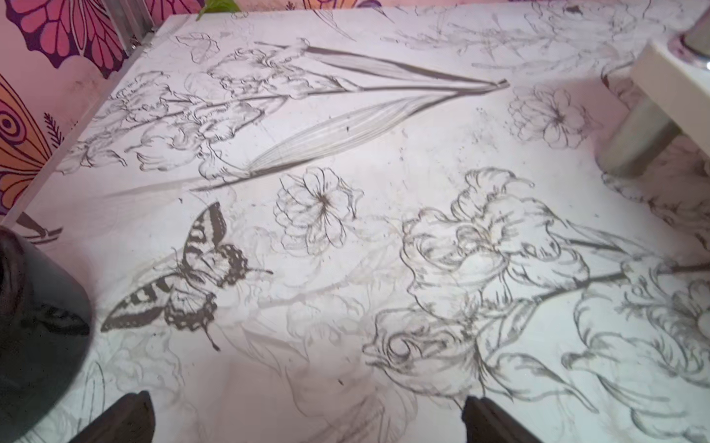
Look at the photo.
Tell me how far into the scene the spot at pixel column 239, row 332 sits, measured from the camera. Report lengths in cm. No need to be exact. 16 cm, roughly.
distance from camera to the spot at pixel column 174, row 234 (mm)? Looks like 191 mm.
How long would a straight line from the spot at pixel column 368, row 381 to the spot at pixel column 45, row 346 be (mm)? About 145 mm.
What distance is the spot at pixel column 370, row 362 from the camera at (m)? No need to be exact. Its depth is about 0.15 m.
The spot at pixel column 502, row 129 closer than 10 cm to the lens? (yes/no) No.
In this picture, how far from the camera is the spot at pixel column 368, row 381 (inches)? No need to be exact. That's 6 in.
